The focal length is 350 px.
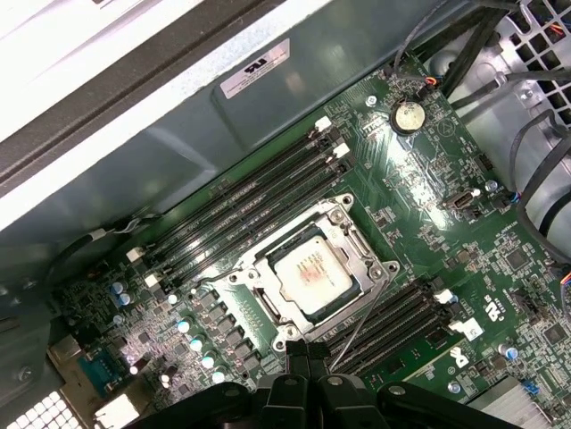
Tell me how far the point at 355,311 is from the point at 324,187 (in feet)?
0.287

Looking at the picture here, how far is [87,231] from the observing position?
0.629 ft

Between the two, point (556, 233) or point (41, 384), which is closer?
point (41, 384)

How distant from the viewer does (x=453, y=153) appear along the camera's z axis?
0.793 feet

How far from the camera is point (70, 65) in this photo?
0.263 meters

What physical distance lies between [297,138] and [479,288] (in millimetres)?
162

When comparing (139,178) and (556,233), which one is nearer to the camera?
(139,178)

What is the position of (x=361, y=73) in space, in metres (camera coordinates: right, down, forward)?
(0.051, -0.098, 0.237)

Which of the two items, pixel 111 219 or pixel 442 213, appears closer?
pixel 111 219

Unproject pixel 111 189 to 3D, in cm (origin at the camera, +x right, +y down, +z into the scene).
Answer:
(-7.8, -1.4, 15.7)

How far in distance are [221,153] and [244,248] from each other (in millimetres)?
70

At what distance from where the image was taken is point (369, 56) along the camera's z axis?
0.216 meters

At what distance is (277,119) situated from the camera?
21.4 cm

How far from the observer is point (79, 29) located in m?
0.264

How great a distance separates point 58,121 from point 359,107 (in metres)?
0.193

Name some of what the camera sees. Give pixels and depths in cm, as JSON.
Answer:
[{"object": "cpu", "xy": [311, 273], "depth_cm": 23.4}]

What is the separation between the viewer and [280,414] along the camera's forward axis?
3.51 inches

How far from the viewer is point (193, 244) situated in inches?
9.49
